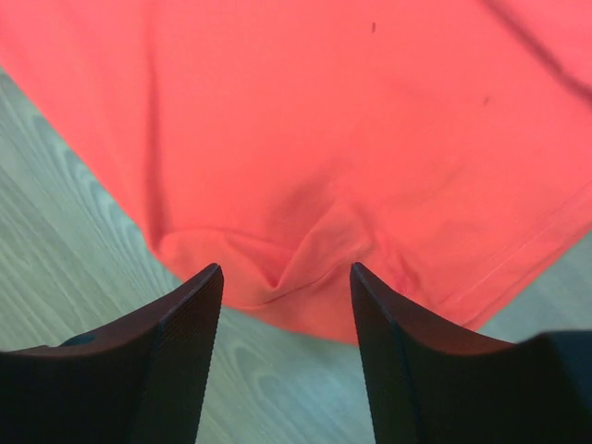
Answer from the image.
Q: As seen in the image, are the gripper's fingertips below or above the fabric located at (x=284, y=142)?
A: The gripper's fingertips appear below the fabric located at (x=284, y=142) in the image.
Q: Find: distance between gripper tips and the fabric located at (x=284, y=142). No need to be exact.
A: Close to 10 centimeters.
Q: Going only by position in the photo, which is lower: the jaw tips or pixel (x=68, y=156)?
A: The jaw tips are lower in the photo.
